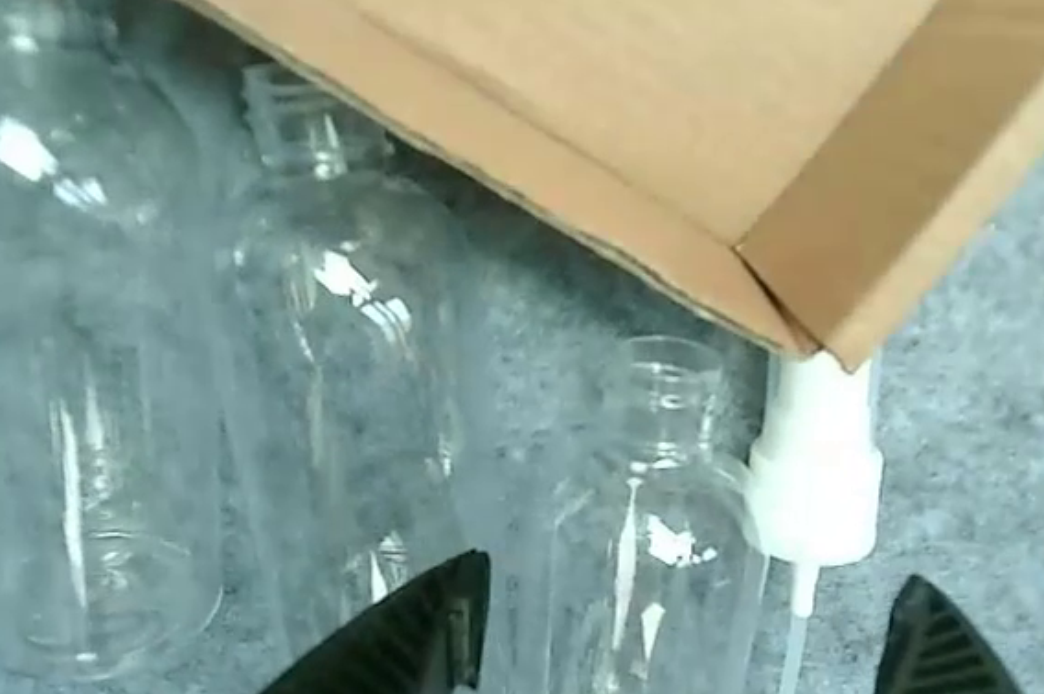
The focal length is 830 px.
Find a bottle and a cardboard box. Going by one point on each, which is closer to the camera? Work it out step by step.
Bottle: at (638, 615), depth ≈ 17.3 cm
Cardboard box: at (785, 155), depth ≈ 13.2 cm
Depths: 13.2 < 17.3
Closer: cardboard box
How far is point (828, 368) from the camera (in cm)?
13.3
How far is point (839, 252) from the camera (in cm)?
11.0
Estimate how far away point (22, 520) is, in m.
0.17
